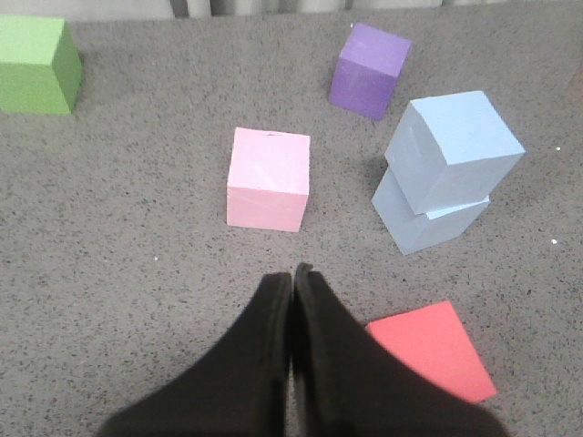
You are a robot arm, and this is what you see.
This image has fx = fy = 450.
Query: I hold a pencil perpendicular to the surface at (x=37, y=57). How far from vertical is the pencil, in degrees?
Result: About 3°.
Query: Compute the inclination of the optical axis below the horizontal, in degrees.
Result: About 58°.
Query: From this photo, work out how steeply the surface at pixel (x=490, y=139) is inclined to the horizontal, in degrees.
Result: About 1°.
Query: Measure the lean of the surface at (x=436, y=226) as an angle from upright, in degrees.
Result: About 1°.
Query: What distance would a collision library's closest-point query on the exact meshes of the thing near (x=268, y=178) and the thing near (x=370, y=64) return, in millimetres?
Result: About 108 millimetres.
